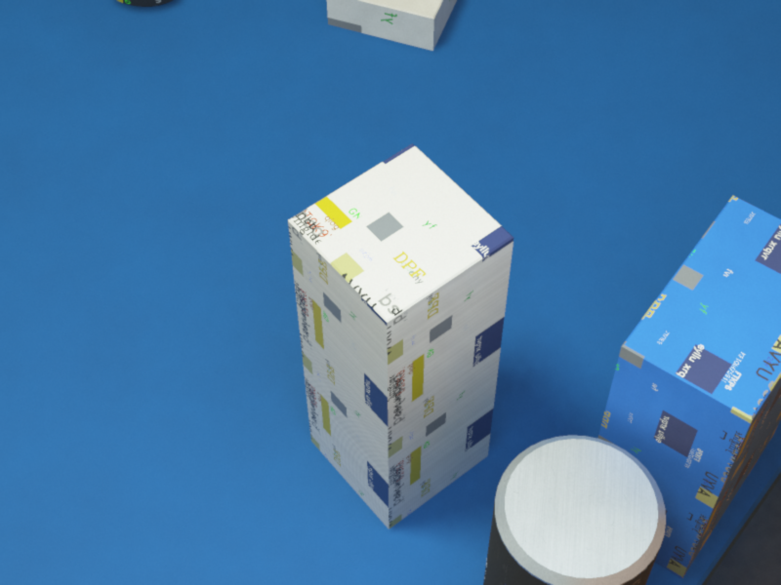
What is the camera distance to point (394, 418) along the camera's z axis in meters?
0.605

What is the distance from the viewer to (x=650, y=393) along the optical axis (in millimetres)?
577

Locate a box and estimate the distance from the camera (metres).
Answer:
(704, 377), 0.556 metres

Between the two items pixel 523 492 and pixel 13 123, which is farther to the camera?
pixel 13 123

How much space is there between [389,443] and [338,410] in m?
0.045

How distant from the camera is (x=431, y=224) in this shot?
0.563 m

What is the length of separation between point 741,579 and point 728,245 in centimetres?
105.6

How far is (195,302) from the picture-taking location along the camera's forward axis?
777 millimetres

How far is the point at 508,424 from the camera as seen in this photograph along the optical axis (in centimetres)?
73.1

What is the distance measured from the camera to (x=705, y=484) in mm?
602

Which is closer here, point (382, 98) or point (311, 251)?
point (311, 251)

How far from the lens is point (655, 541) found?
0.574m

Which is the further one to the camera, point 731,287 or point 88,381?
point 88,381

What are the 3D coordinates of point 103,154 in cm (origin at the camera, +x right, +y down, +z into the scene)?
(-17.9, -8.6, 84.1)

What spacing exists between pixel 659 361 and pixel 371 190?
0.140 m

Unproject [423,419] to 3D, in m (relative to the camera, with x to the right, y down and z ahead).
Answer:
(0.015, 0.059, 0.627)

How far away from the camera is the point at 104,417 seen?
0.734 meters

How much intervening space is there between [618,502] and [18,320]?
0.371 meters
